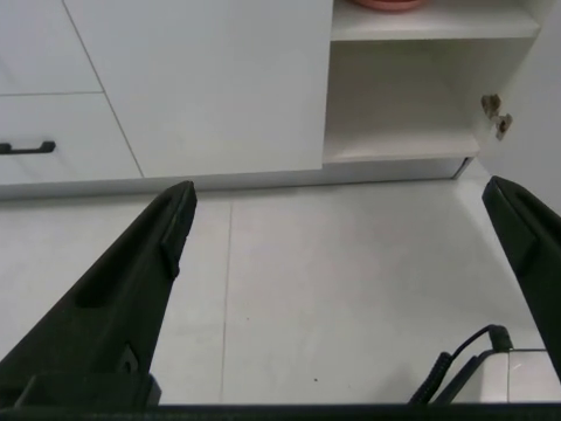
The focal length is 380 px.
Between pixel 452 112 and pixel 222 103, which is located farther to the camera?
pixel 452 112

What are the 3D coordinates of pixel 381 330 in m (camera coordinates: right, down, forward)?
(0.193, 0.227, 0.706)

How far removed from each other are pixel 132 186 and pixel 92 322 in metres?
0.90

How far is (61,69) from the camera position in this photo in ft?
2.10

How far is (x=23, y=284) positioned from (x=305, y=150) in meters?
0.62

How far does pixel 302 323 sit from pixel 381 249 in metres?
0.24

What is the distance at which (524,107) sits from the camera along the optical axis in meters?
0.68

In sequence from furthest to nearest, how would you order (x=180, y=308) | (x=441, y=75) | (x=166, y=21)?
(x=441, y=75) → (x=180, y=308) → (x=166, y=21)

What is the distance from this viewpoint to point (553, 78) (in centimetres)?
60.9

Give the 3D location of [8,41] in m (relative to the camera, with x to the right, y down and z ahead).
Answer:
(-0.402, -0.251, 0.608)

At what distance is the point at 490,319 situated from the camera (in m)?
0.70

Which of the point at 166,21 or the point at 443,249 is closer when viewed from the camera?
the point at 166,21

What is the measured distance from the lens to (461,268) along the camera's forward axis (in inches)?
30.83

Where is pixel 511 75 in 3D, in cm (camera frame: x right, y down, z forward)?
(45.0, -26.4, 70.4)

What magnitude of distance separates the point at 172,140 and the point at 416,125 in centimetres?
55.5

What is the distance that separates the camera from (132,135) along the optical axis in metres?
0.74

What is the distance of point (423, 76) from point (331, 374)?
0.81m

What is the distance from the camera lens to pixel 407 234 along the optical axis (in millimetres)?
843

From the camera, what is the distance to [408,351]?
67.8cm

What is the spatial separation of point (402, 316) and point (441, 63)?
27.39 inches

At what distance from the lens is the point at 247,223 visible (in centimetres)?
87.7

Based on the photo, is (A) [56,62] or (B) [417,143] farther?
(B) [417,143]

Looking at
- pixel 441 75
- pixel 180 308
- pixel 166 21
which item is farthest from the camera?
pixel 441 75
